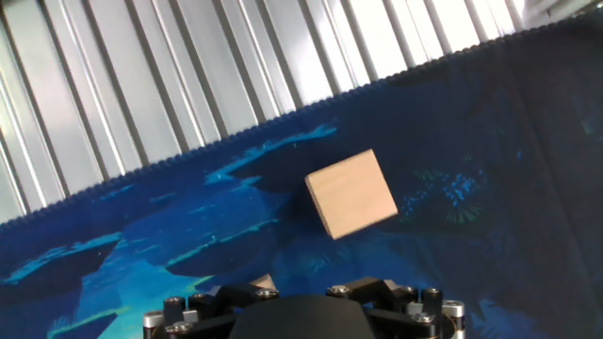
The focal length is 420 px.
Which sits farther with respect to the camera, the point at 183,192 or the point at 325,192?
the point at 183,192

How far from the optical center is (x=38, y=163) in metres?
0.409

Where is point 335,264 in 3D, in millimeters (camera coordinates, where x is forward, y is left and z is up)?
(422, -30, -88)

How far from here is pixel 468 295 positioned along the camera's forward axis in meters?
0.428

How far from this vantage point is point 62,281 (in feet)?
1.332

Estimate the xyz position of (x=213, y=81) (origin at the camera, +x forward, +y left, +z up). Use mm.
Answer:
(422, 91, 93)

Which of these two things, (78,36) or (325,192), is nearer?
(325,192)

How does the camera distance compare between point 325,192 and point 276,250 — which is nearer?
point 325,192

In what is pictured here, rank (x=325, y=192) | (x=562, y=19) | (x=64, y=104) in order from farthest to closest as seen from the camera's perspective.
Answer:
(x=562, y=19) → (x=64, y=104) → (x=325, y=192)

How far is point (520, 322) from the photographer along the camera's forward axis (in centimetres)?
43.0

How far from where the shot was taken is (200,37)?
0.423 meters

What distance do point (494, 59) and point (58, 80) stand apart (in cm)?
43.4

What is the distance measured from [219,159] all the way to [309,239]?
0.119 metres

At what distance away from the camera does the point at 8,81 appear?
1.347ft

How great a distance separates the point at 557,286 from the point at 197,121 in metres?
0.399

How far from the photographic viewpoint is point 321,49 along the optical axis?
42.9cm

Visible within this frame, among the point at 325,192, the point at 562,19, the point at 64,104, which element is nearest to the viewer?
the point at 325,192

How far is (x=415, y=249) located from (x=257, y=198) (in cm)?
16.6

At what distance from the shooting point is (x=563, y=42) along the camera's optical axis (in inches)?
17.44

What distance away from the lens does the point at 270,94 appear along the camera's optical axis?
16.72 inches

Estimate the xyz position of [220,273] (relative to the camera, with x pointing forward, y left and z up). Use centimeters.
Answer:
(41.5, 8.3, -9.5)

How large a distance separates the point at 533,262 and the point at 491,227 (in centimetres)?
5.6

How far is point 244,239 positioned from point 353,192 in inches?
4.87
